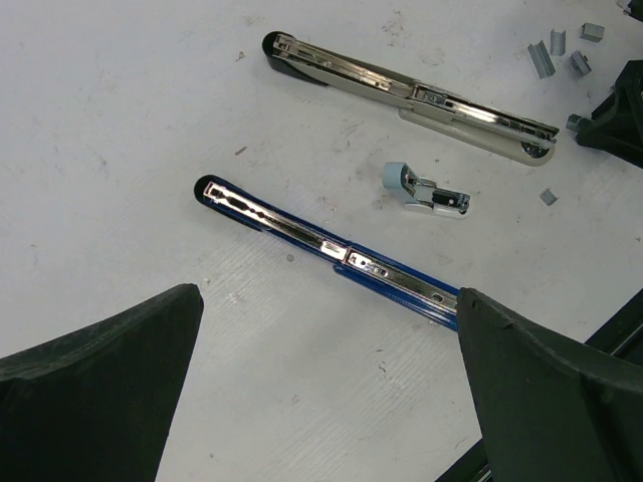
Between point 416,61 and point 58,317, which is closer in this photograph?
point 58,317

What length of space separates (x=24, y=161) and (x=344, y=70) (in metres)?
0.303

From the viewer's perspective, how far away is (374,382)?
1.285 ft

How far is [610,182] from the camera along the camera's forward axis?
0.412m

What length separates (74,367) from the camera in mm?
82

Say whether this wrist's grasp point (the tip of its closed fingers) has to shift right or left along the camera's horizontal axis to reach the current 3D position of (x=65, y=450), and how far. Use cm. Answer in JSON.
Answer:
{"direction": "left", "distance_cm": 4.8}

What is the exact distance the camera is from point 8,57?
0.416 meters

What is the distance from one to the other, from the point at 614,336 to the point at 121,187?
0.484 metres

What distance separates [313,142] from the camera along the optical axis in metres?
0.412

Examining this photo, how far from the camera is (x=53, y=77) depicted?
41.5 centimetres

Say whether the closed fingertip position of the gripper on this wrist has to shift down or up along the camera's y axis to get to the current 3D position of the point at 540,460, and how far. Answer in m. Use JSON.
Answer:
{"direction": "down", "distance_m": 0.025}

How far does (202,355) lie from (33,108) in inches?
10.88

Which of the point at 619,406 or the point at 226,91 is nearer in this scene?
the point at 619,406

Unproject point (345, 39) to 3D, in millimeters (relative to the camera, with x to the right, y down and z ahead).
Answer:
(24, -196, 423)

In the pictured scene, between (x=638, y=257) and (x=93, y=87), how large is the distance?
1.788ft

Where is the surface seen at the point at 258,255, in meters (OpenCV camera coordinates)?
(-0.057, 0.013, 0.401)

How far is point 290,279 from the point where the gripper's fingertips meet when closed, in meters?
0.252

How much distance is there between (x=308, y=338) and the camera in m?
0.395

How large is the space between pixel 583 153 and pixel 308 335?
1.051 feet

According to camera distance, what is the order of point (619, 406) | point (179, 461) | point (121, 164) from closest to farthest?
point (619, 406) → point (179, 461) → point (121, 164)

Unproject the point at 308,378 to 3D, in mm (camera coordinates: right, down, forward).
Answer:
(-11, 124, 391)

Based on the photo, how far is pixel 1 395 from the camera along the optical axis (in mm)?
65

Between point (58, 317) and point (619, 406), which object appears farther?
point (58, 317)

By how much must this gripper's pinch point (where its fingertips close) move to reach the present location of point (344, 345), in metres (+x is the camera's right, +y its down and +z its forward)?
(0.019, 0.077, 0.245)

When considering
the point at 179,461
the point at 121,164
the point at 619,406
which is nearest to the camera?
the point at 619,406

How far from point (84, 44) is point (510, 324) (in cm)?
46.3

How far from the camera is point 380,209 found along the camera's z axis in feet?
1.334
